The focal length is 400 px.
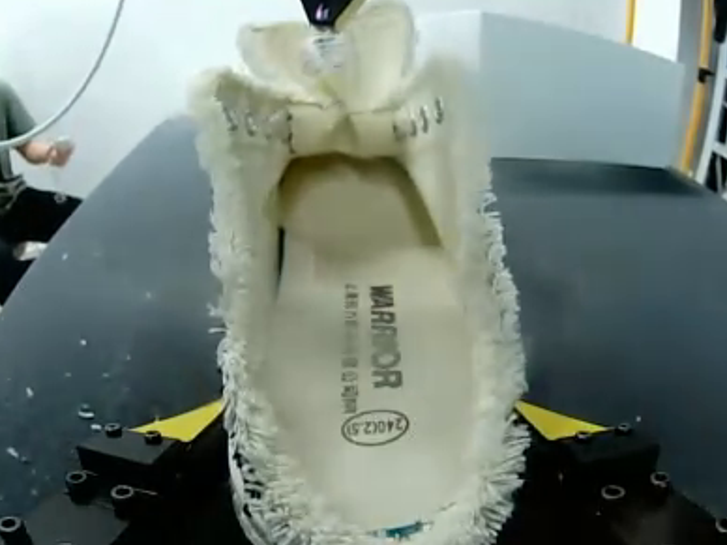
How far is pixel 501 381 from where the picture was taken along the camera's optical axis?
9.2 cm

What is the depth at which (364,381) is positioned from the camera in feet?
0.372

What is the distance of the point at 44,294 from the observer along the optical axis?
0.176 metres

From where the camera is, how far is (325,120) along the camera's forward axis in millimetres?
180

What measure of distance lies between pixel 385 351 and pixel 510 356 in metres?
0.043

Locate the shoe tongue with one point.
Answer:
[334, 62]

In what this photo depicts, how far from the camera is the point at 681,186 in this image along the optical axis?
1.096ft

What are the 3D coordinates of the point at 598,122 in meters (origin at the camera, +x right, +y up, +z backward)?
(0.251, 0.161, -0.349)

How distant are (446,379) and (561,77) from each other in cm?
34.7

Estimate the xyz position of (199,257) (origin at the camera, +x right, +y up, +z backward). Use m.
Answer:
(-0.090, 0.008, -0.206)

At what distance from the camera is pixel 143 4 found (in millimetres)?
1062

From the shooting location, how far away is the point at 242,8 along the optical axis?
1.160 metres

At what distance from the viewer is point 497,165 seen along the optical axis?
1.111 ft

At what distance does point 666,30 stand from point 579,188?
2017 millimetres

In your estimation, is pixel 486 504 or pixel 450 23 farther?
pixel 450 23

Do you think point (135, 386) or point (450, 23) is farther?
point (450, 23)

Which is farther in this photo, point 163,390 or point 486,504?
point 163,390

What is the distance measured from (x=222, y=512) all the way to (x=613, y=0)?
2.139 meters
